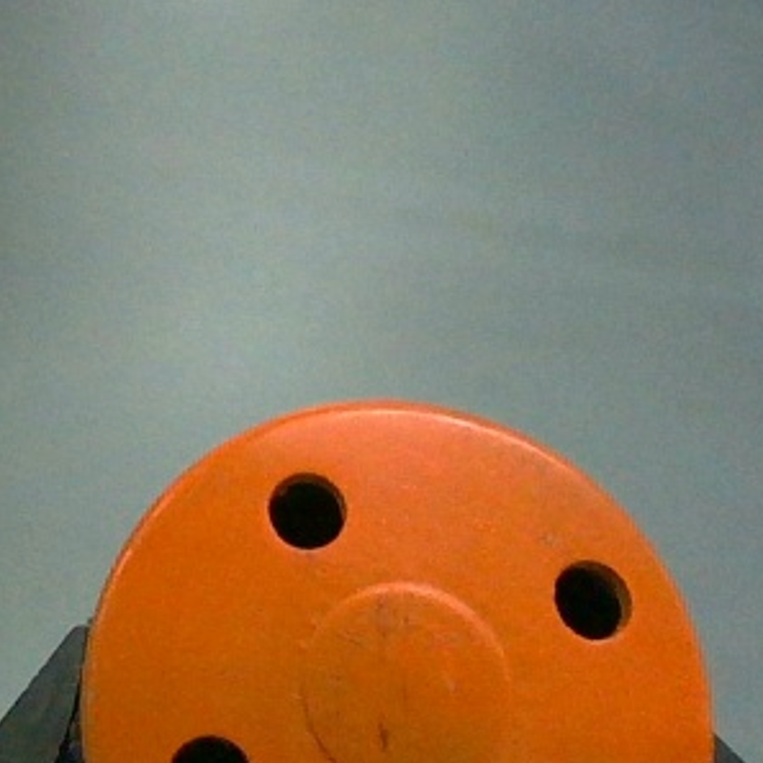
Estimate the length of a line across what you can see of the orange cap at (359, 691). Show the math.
Real span ≈ 4.5 cm
Opposite edges: (83, 691), (705, 691)
Span in the image = 705 - 83 = 622 px
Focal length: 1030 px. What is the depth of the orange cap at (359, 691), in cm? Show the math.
Distance from the camera = focal length × real span / span in the image = 1030 × 4.5 / 622 = 7.5 cm
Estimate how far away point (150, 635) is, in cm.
7.3
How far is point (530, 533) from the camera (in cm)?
7.5
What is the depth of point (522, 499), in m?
0.075
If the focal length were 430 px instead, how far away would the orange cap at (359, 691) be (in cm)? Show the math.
Distance from the camera = focal length × real span / span in the image = 430 × 4.5 / 622 = 3.1 cm
